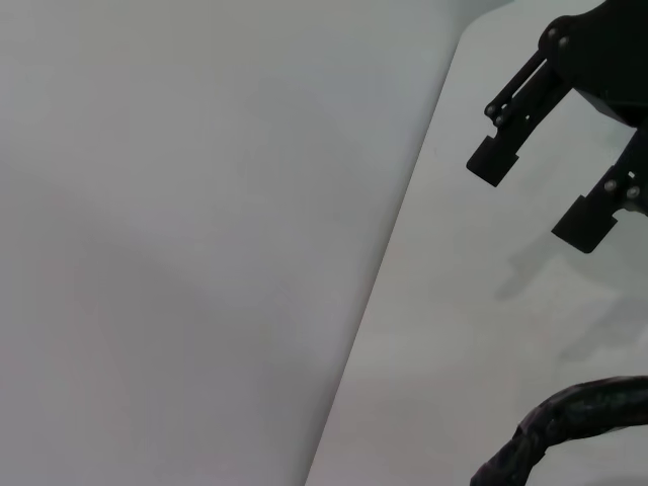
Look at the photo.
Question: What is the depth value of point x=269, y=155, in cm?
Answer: The depth is 44.4cm.

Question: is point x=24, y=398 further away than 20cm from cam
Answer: Yes

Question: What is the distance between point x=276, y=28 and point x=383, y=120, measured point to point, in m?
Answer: It comes to 0.138m.

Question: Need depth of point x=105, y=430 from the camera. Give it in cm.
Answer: 33.9cm, roughly.

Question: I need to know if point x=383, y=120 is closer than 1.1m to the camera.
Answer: Yes

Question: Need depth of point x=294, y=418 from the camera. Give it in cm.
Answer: About 44.5cm from the camera.

